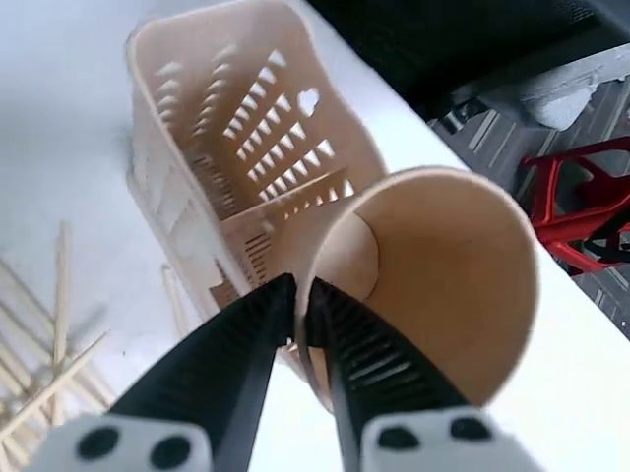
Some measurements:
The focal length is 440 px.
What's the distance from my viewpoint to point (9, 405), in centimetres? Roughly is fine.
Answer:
25 cm
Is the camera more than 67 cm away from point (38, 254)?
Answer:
no
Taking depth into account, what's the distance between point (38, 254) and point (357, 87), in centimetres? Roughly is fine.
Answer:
28 cm
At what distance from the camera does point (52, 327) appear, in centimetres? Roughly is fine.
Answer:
27 cm
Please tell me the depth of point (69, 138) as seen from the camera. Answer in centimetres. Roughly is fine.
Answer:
29 cm
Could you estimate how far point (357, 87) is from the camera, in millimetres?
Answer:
396 mm
